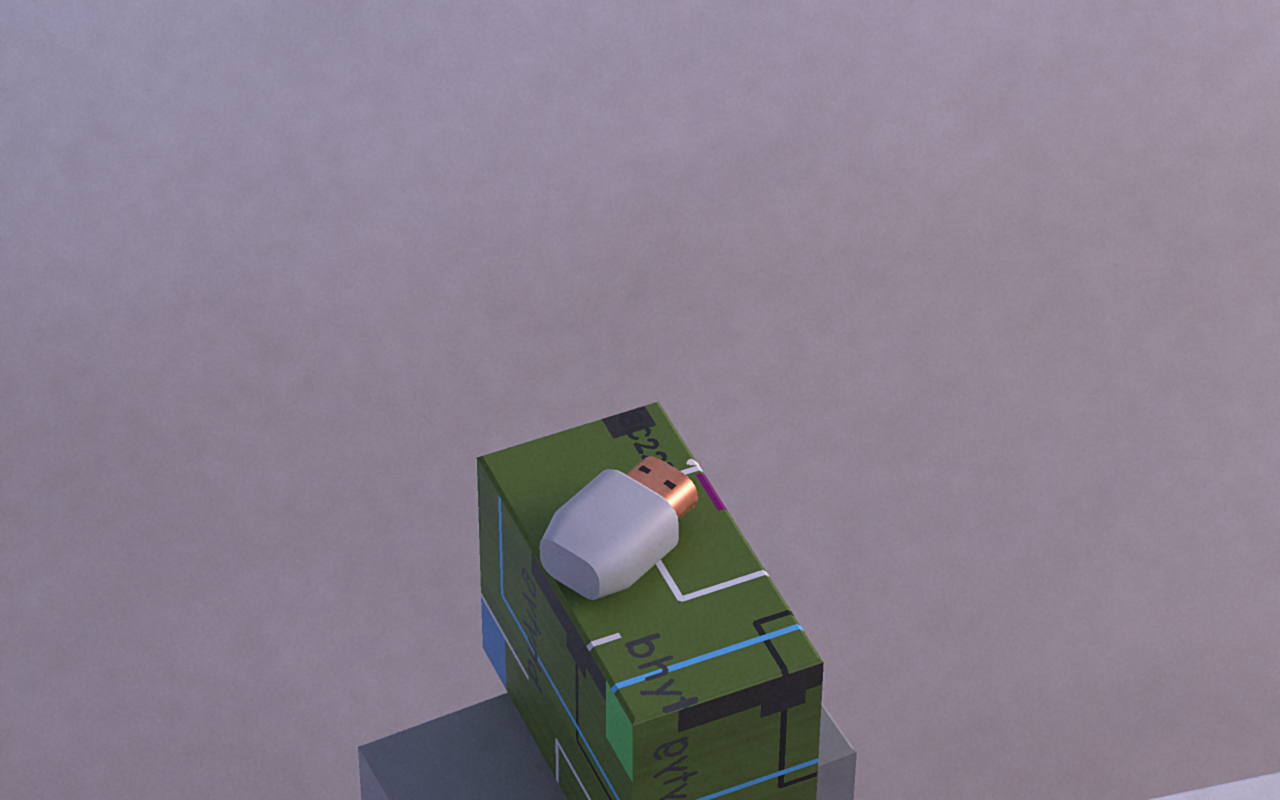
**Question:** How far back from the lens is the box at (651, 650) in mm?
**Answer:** 683mm

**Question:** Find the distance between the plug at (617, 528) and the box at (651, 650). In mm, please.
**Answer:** 21mm

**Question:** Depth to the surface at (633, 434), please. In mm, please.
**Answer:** 719mm

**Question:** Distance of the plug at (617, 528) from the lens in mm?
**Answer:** 687mm

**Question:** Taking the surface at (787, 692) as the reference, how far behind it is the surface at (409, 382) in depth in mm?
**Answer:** 433mm

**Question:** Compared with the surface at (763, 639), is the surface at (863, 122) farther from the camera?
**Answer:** yes

